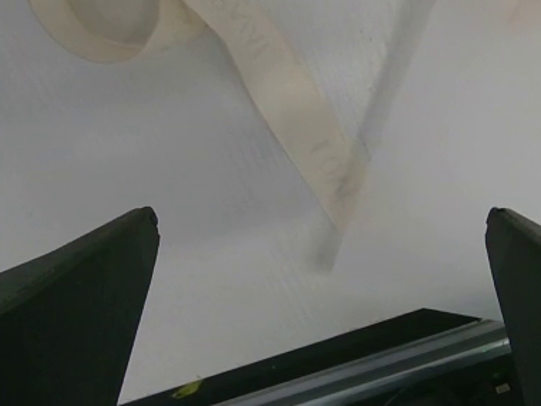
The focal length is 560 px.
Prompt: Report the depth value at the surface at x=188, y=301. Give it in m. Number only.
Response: 0.290

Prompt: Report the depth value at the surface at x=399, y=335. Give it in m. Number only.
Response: 0.306

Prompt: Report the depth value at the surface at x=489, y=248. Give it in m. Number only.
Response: 0.144

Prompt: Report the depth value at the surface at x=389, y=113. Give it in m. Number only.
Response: 0.238

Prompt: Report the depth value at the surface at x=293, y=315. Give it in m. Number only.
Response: 0.294

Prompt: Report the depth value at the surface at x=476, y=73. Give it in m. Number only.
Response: 0.228

